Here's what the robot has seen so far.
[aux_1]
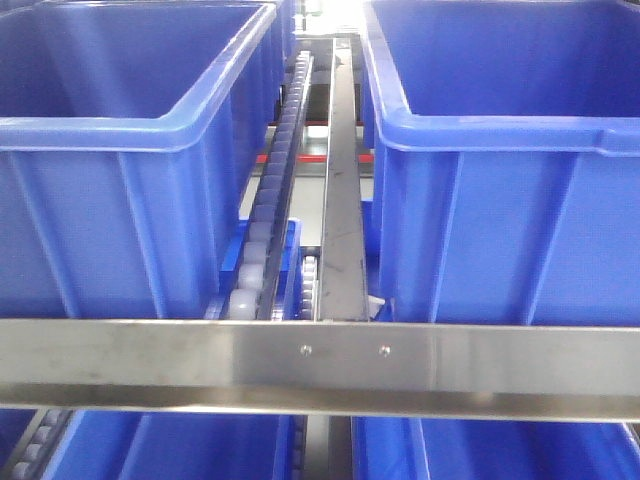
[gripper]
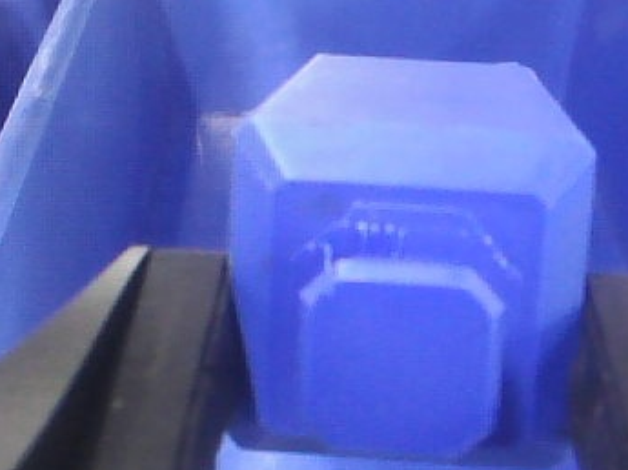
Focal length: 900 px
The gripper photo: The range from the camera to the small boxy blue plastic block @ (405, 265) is 10 centimeters.
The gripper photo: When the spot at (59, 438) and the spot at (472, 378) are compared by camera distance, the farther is the spot at (472, 378).
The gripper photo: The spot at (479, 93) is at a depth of 12 centimeters.
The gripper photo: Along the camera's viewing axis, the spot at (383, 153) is 10 centimeters out.
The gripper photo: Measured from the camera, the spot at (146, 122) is 58 centimeters away.
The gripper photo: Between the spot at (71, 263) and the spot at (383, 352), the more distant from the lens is the spot at (71, 263).
